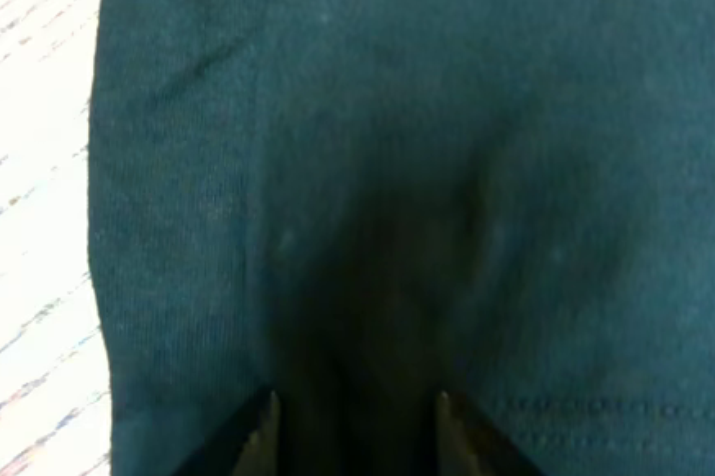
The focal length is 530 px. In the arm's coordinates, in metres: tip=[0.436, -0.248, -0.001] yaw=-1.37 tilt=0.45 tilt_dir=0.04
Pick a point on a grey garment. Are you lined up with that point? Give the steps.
Grey garment: at (588, 95)
Where the gripper would land: (355, 418)
Error right in the picture ≈ 0.041 m
Error up in the picture ≈ 0.058 m
Picture right, in the arm's axes = (cos(yaw), sin(yaw)) = (cos(-1.37), sin(-1.37)) = (0.199, -0.980)
Picture up, in the arm's axes = (-sin(yaw), cos(yaw)) = (0.980, 0.199)
Move = error right × picture right + error up × picture up = 0.041 × (0.199, -0.980) + 0.058 × (0.980, 0.199) = (0.065, -0.029) m
Goal = tip + move = (0.436, -0.248) + (0.065, -0.029) = (0.501, -0.277) m
Distance to move = √(0.065² + (-0.029)²) = 0.071 m
Lined up (within 0.02 m)? 0.071 ≥ 0.02, so no
